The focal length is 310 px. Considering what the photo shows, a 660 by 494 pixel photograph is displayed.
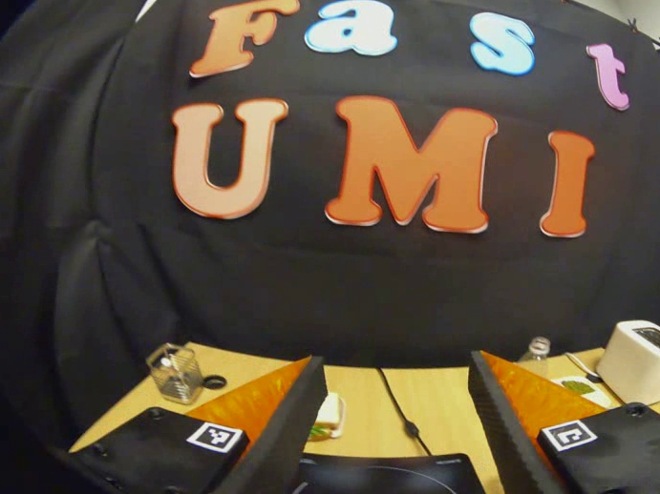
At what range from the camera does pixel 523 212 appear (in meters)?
0.54

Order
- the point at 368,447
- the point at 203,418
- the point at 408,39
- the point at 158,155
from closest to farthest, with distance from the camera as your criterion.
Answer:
the point at 203,418
the point at 368,447
the point at 408,39
the point at 158,155

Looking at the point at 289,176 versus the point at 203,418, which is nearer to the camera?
the point at 203,418

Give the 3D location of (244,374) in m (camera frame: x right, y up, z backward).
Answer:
(-0.193, -0.308, -0.589)

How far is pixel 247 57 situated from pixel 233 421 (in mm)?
792

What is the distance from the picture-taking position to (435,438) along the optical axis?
40.6cm

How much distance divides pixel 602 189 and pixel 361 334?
2.306 feet

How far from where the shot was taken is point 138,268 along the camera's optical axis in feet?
2.37

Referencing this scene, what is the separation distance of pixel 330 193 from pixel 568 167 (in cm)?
53.7

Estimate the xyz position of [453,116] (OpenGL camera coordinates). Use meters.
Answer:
(0.239, 0.299, -0.524)

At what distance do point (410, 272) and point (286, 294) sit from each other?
28.0 cm

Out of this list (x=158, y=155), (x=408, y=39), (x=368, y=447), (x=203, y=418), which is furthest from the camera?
(x=158, y=155)

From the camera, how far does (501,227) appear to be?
0.56 meters

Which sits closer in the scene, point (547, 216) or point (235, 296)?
point (547, 216)

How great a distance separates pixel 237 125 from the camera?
24.45 inches

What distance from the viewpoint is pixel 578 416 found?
6.3 cm

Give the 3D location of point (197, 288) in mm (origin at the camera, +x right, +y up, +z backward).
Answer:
(-342, -123, -724)

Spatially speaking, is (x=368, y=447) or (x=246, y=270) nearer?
(x=368, y=447)

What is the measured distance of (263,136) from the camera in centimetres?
61.0

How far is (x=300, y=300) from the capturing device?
67.7cm

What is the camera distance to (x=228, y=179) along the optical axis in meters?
0.65

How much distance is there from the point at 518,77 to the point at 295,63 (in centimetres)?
51.5

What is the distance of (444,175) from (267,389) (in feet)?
1.81
